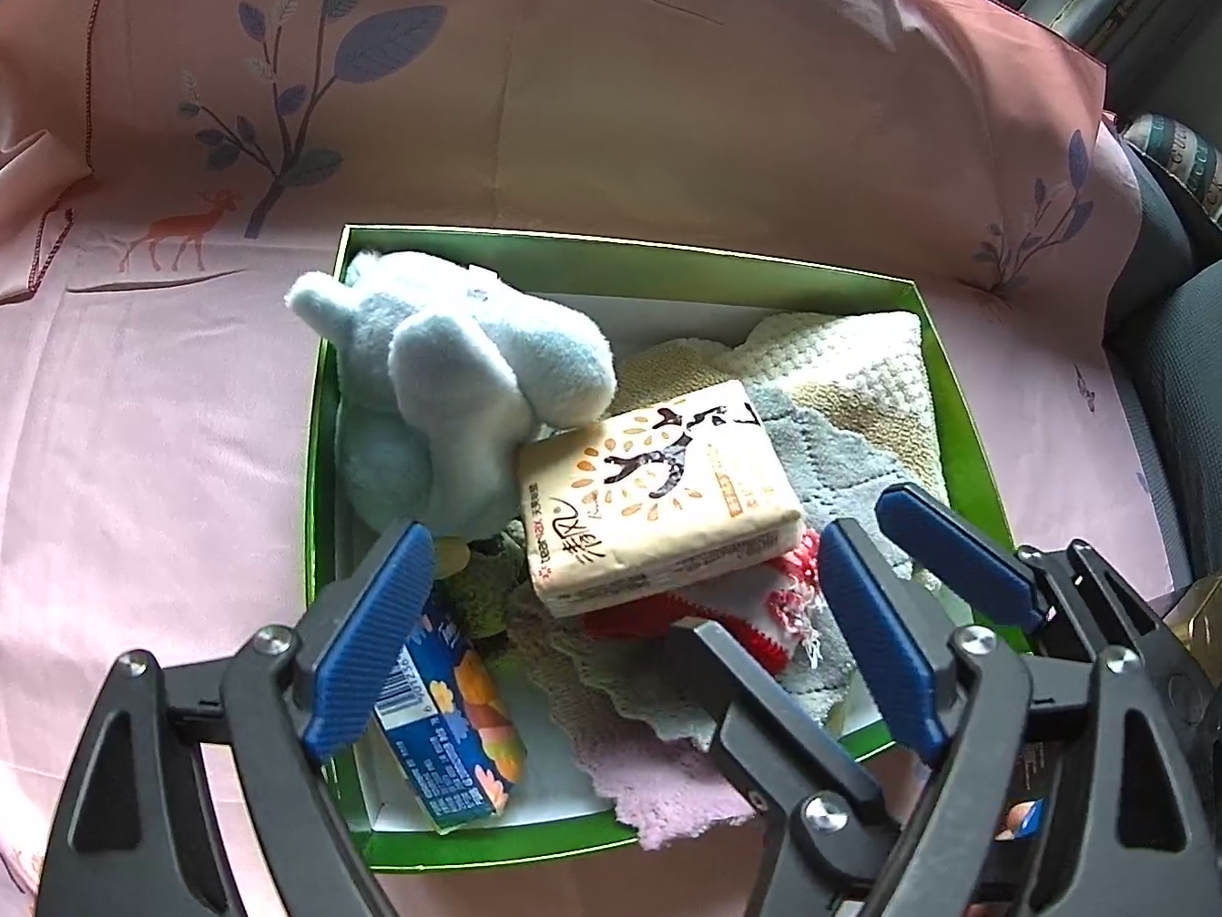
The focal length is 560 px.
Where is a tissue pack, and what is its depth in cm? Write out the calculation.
Pixel: (656, 498)
Opposite edges: (527, 540), (777, 461)
Size in pixels = √((777 − 527)² + (540 − 461)²) = 262 px
Real size ≈ 7.0 cm
Distance from the camera = focal length × real size ÷ size in pixels = 560 × 7.0 ÷ 262 = 15.0 cm
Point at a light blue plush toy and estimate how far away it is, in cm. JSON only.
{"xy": [454, 367], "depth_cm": 12.5}
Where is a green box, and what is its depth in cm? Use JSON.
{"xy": [545, 264], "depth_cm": 20.8}
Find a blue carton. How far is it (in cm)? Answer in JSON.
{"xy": [444, 720], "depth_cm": 12.3}
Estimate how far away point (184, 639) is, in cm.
14.0
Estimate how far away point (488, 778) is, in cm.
12.0
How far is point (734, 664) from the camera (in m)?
0.091
